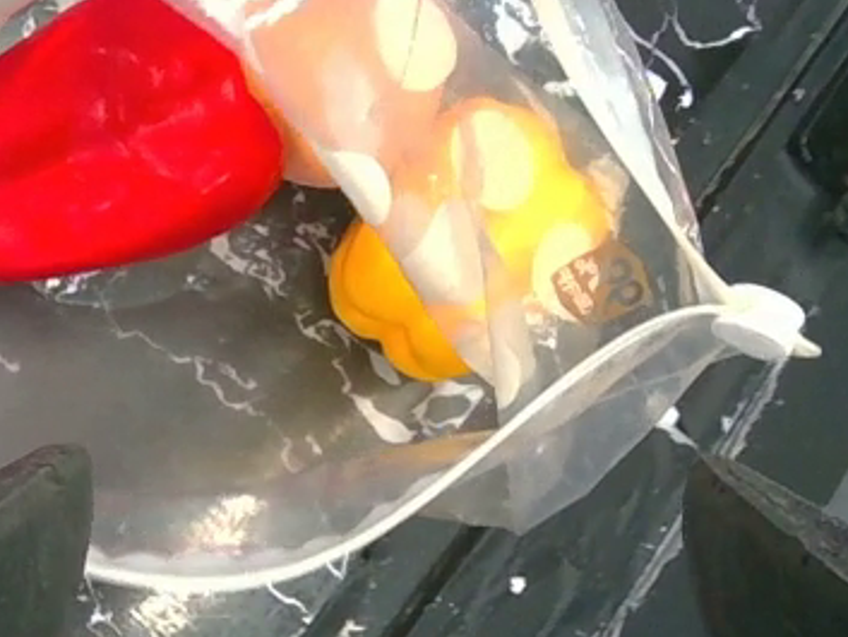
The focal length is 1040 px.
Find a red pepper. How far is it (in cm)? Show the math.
Location: (116, 145)
Edges: (26, 41), (150, 258)
Apparent size = √((150 − 26)² + (258 − 41)²) = 250 px
Real size ≈ 6.2 cm
Distance from the camera = focal length × real size ÷ apparent size = 1040 × 6.2 ÷ 250 = 25.8 cm
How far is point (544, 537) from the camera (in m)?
0.382
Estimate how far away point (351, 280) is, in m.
0.333
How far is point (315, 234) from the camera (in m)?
0.358
